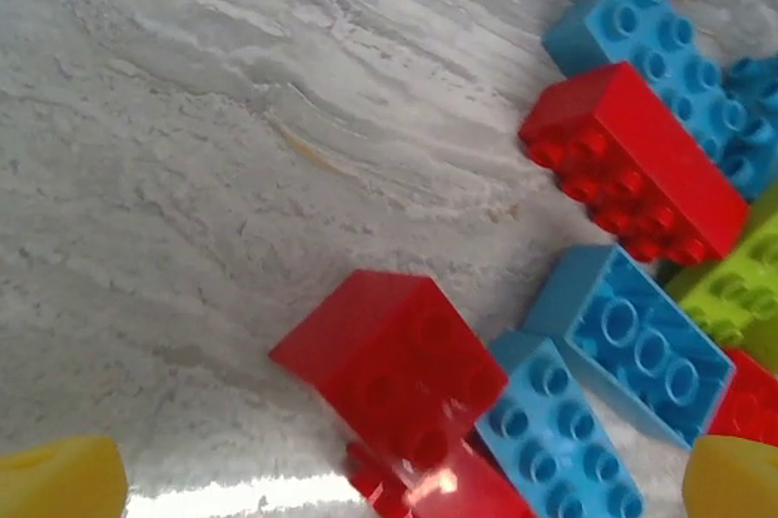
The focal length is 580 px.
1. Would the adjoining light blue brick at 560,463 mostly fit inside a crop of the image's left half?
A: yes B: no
B
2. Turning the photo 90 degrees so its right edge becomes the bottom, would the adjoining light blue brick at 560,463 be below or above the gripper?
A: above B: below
B
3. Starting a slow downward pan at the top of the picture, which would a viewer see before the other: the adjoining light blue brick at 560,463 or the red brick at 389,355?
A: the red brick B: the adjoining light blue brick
A
